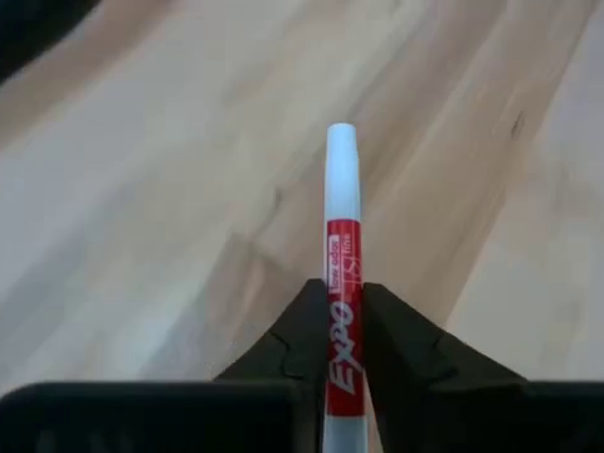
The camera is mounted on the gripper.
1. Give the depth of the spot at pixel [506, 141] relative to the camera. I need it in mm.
It's about 186 millimetres away.
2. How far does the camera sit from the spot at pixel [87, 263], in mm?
Its depth is about 143 millimetres.
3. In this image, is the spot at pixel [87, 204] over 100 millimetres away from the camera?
yes
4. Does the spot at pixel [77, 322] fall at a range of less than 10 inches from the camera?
yes
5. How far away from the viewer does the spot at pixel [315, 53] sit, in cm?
That's 19.6 centimetres.
